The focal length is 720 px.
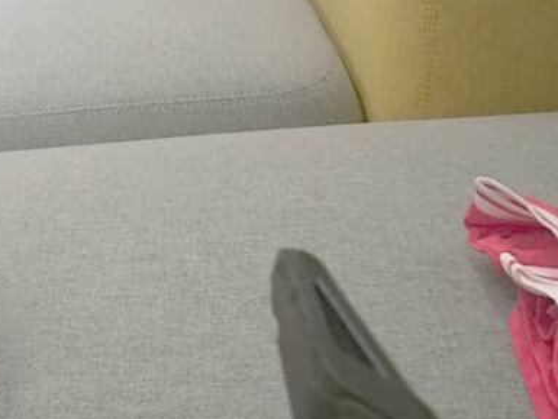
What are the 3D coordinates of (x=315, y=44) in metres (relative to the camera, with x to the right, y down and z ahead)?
(0.035, -0.175, 0.787)

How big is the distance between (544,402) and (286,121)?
1.483 ft

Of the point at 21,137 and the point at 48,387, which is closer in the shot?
the point at 48,387

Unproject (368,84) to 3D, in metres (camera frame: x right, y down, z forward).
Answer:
(0.085, -0.123, 0.744)

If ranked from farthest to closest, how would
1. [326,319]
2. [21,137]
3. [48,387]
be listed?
[21,137], [48,387], [326,319]

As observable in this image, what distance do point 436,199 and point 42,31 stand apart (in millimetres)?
538

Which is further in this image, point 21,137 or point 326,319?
point 21,137

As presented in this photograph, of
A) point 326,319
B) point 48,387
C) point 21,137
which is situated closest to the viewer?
point 326,319

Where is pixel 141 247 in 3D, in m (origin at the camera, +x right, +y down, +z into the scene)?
(-0.073, 0.020, 0.375)

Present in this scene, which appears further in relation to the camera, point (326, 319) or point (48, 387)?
point (48, 387)

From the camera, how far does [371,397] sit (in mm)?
85

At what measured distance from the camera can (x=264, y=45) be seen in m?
0.763

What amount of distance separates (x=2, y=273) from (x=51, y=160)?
15.8 centimetres

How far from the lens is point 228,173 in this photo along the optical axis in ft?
1.497

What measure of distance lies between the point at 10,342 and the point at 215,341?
94 mm

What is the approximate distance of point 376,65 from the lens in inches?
28.53

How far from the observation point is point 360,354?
9.3cm

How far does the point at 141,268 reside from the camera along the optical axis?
358 mm

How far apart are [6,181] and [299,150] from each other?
0.197 meters

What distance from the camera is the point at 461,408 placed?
11.44 inches

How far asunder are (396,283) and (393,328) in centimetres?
3.1

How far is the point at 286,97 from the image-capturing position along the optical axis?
708mm

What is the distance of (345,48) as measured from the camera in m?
0.824
